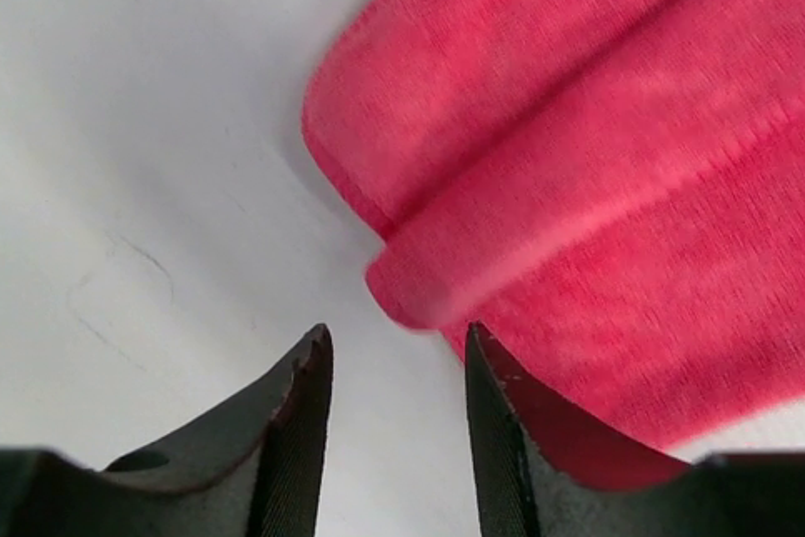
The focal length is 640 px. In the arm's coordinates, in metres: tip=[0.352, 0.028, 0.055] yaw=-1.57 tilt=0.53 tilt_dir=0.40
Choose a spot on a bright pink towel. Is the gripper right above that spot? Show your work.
Bright pink towel: at (625, 122)
Going straight down, the gripper lands at: (406, 280)
Offset right in the image: about 0.051 m
Offset up in the image: about 0.044 m
Image right, in the arm's axes = (cos(yaw), sin(yaw)) = (cos(-1.57), sin(-1.57)) = (0.001, -1.000)
Image up, in the arm's axes = (-sin(yaw), cos(yaw)) = (1.000, 0.001)
Move = offset right * image right + offset up * image up = 0.051 * (0.001, -1.000) + 0.044 * (1.000, 0.001) = (0.044, -0.051) m
Target = tip + move = (0.352, 0.028) + (0.044, -0.051) = (0.396, -0.023) m
Distance to move = sqrt(0.044^2 + (-0.051)^2) = 0.067 m
Lined up (within 0.02 m)? 0.067 >= 0.02, so no
